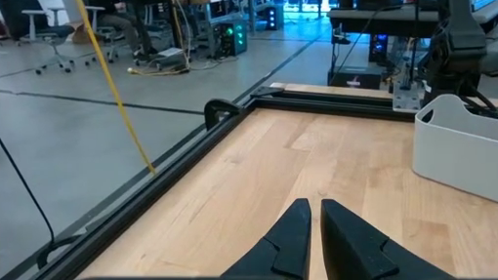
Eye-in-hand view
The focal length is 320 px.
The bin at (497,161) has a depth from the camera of 36.5cm.
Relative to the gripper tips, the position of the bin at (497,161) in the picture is higher.
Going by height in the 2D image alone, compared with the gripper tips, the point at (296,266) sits lower.
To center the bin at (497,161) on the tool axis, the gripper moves 23.7cm to the right and 7.8cm down.
